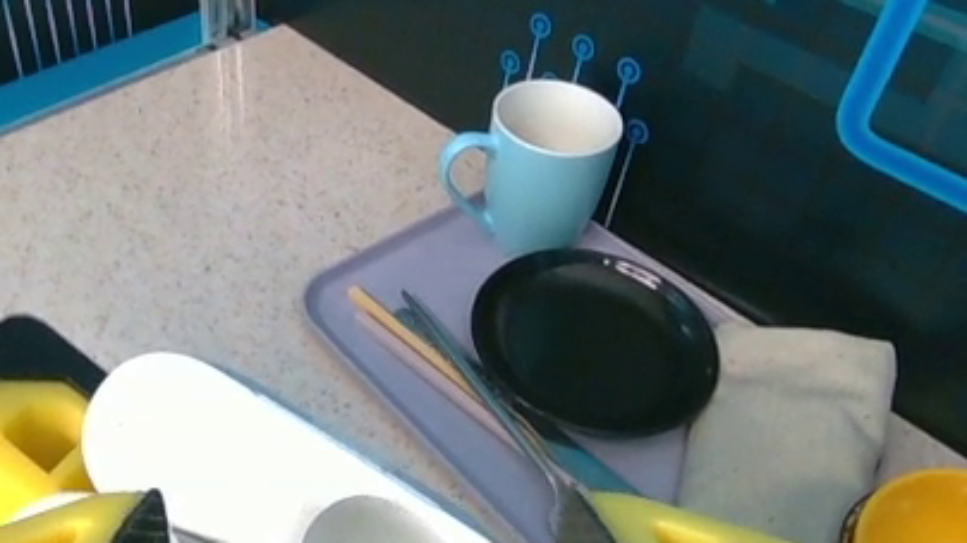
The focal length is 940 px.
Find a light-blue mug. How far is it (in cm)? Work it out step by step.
Pixel: (549, 159)
Edges: (484, 219), (607, 101)
Span in the image = sqrt((607 - 484)^2 + (219 - 101)^2) = 170 px
Actual span: about 11.2 cm
Depth = focal length * actual span / span in the image = 940 * 11.2 / 170 = 61.9 cm
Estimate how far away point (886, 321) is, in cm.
55.5
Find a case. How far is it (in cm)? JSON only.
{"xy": [297, 493], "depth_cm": 11.0}
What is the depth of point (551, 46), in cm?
66.0
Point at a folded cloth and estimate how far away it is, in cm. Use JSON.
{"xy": [788, 410], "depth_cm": 51.9}
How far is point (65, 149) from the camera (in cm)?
72.4
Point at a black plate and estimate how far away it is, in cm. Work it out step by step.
Pixel: (597, 340)
Edges: (481, 285), (708, 398)
Span in the image = sqrt((708 - 481)^2 + (398 - 285)^2) = 254 px
Actual span: about 14.9 cm
Depth = focal length * actual span / span in the image = 940 * 14.9 / 254 = 55.1 cm
